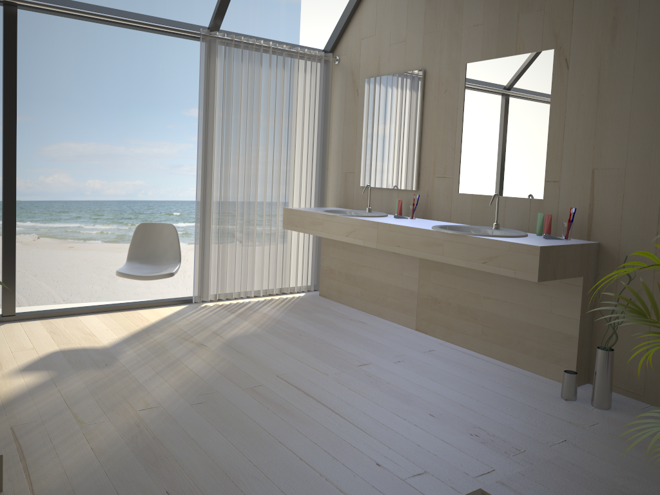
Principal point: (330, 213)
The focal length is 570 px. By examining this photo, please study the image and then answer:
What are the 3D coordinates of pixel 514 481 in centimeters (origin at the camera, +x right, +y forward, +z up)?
(67, 206, -97)

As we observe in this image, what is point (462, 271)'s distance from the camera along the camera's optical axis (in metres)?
3.66

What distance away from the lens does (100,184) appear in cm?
1362

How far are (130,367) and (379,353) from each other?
143 cm

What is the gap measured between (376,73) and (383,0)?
0.56m

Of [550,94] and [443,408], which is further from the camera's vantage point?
[550,94]

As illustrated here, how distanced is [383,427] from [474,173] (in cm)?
189

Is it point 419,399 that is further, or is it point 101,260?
point 101,260

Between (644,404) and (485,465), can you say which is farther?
(644,404)

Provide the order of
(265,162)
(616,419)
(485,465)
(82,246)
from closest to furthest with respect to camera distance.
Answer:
(485,465)
(616,419)
(265,162)
(82,246)

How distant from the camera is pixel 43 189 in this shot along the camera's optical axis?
13068 mm

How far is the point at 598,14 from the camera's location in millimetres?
3052

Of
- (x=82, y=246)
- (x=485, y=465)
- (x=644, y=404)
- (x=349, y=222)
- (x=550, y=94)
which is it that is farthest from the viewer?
(x=82, y=246)

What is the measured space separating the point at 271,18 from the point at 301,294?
11291 millimetres

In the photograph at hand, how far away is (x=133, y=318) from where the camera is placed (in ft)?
13.1

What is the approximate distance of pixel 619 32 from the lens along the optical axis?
9.72 ft

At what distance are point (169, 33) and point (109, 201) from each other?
34.2 ft

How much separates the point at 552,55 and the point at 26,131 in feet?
41.1

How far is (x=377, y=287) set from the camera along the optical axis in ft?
14.3

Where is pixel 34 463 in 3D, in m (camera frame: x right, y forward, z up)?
(-1.06, 2.04, -0.89)

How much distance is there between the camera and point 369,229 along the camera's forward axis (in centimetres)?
379

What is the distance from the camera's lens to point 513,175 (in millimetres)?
3504

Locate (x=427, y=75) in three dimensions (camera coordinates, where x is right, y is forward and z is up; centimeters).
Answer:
(70, 409, 99)
